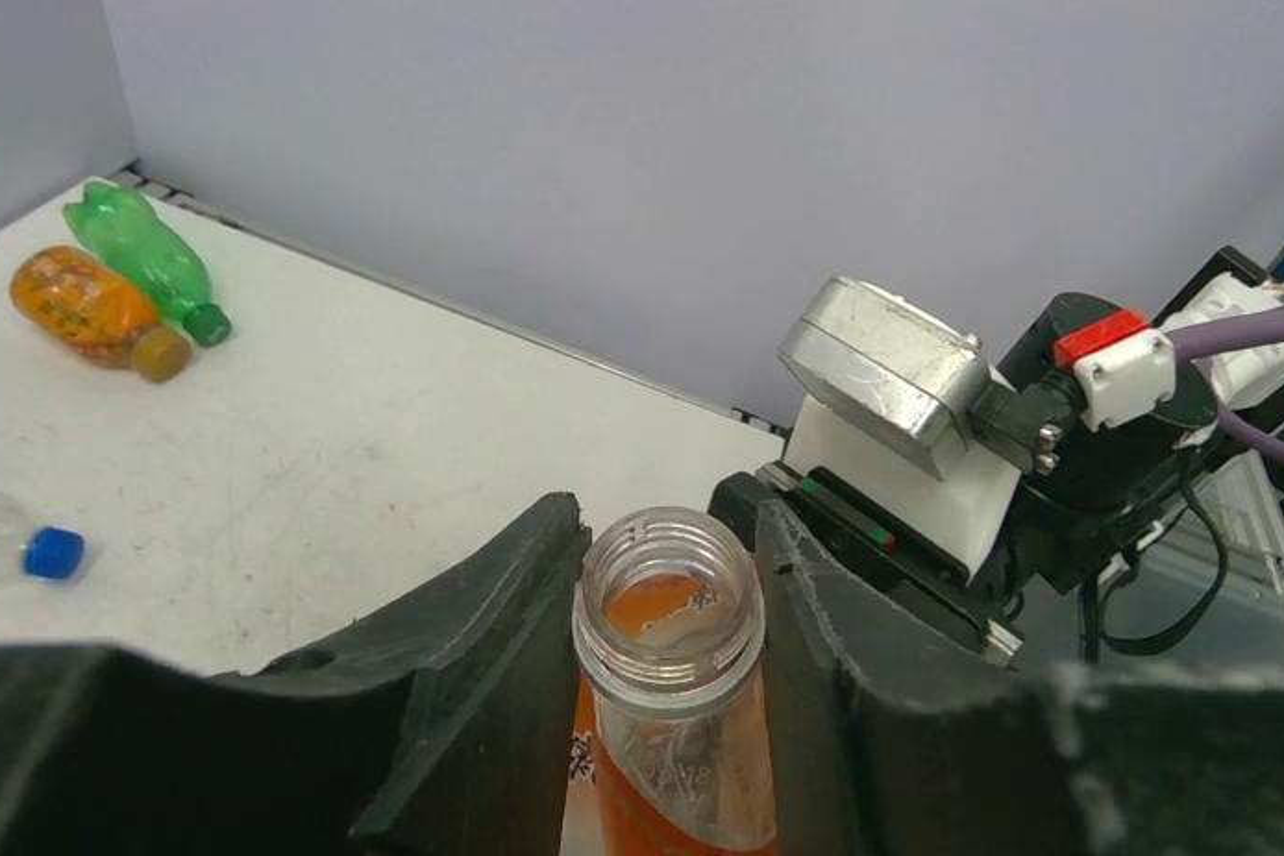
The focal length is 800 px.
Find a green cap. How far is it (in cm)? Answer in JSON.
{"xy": [206, 320], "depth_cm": 63.7}
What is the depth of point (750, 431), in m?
0.763
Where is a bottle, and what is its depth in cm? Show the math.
Position in the image: (119, 228)
Endpoints: (84, 192), (228, 336)
Size in pixels = √((228 - 84)² + (336 - 192)²) = 204 px
Real size ≈ 16.3 cm
Depth = focal length × real size / size in pixels = 800 × 16.3 / 204 = 63.9 cm
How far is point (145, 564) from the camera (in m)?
0.525
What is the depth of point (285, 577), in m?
0.547
